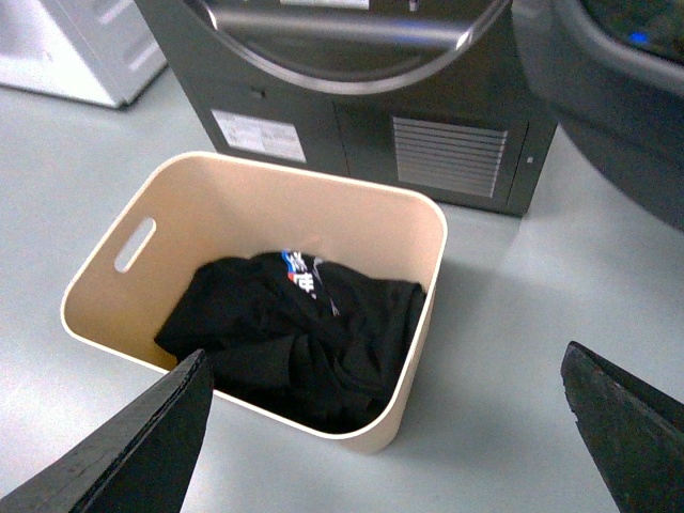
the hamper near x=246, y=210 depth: 55.5 cm
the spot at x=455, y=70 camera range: 49.8 cm
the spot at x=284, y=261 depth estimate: 62.2 cm
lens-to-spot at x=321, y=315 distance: 56.9 cm
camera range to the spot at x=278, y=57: 57.9 cm
